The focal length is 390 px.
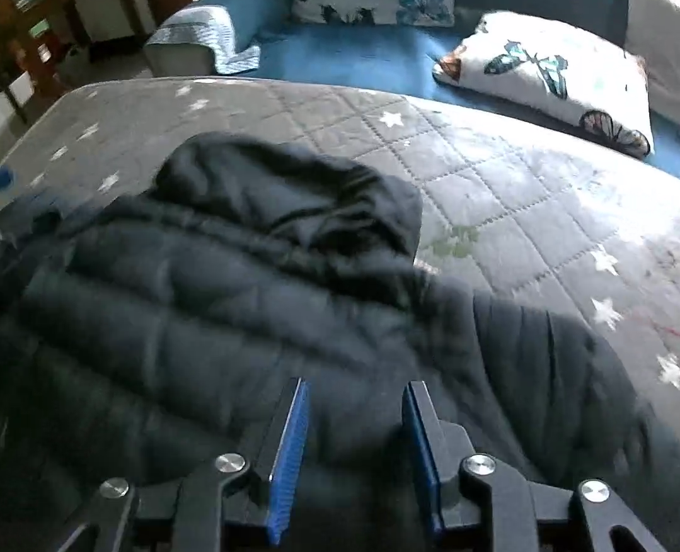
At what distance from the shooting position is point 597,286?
0.771 ft

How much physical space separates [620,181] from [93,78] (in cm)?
243.2

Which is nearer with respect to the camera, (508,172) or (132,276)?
(132,276)

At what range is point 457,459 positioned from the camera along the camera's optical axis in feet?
0.25

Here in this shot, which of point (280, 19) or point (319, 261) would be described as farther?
point (280, 19)

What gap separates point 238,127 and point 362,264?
0.25 meters

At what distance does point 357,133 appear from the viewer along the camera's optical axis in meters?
0.33

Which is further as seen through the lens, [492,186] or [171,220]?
[492,186]

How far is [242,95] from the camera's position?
0.38 meters

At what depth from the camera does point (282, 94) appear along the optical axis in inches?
14.67

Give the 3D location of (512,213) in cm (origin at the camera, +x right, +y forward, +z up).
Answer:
(13.3, 27.5, 4.9)

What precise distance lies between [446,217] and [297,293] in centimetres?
15.1

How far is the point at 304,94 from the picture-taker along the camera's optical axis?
0.37 metres

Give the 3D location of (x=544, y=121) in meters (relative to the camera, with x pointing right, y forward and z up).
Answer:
(0.466, 0.747, 0.359)

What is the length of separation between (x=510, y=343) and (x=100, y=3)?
2.44 m

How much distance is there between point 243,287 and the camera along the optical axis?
0.17 metres

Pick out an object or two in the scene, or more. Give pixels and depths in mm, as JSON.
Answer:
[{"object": "mattress", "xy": [572, 206], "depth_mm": 277}]

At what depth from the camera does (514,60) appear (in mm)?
737
